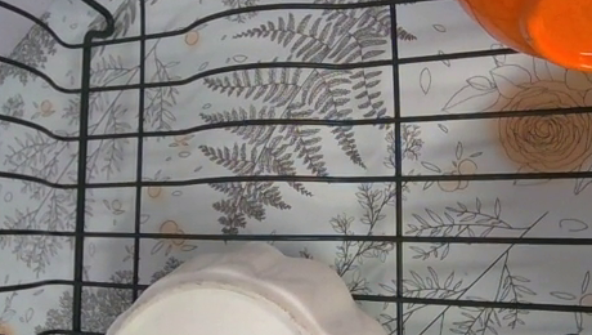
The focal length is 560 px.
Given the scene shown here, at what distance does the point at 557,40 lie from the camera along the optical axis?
0.18 m

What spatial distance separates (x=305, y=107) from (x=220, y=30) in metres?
0.07

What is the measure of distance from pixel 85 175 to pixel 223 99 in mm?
98

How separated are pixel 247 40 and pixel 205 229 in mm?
105

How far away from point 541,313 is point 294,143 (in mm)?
138

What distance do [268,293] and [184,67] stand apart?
0.15 m

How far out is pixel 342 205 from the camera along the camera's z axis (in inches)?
10.90

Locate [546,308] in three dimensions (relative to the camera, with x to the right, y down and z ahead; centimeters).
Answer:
(10.7, 6.1, 24.5)

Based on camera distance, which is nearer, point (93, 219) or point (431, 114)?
point (431, 114)

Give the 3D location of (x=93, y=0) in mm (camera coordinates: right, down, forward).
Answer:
(-120, -98, 322)

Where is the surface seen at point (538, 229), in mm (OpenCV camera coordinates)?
(106, 27, 250)

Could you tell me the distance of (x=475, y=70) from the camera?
26.6cm

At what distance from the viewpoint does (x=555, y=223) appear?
24.9 centimetres

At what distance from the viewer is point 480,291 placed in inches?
10.01

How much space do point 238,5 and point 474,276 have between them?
0.18m

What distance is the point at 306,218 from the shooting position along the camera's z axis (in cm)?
28.2

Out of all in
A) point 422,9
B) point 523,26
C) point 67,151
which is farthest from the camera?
point 67,151

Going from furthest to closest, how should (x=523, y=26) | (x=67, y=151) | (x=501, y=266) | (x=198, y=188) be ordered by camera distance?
(x=67, y=151) > (x=198, y=188) > (x=501, y=266) > (x=523, y=26)

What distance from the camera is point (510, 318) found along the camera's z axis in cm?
24.9

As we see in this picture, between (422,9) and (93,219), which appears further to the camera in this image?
(93,219)

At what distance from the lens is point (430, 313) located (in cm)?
26.0

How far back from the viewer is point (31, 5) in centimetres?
33.9

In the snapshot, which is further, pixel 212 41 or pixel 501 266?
pixel 212 41
